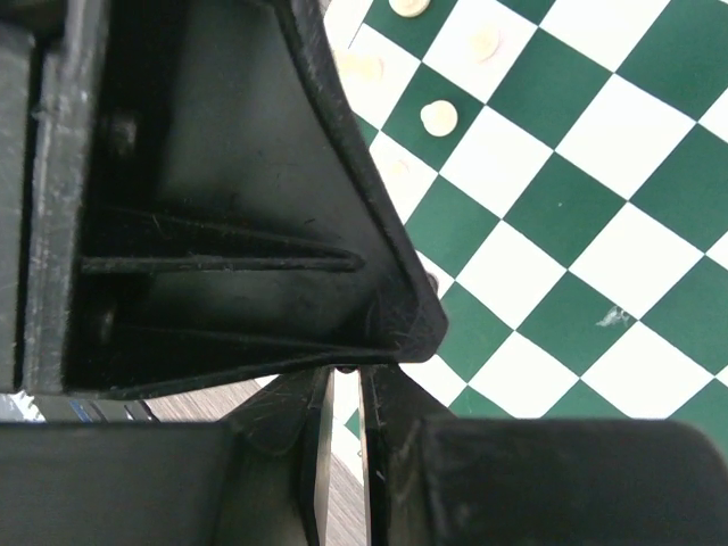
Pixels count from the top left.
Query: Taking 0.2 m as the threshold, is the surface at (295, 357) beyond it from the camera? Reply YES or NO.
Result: NO.
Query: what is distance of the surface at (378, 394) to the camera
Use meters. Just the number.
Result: 0.092
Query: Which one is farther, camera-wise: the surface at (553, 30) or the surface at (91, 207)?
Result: surface at (553, 30)
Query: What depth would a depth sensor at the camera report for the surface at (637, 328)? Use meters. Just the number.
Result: 0.215
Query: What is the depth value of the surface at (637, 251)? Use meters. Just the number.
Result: 0.210
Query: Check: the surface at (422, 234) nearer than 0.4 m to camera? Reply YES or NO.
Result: YES.
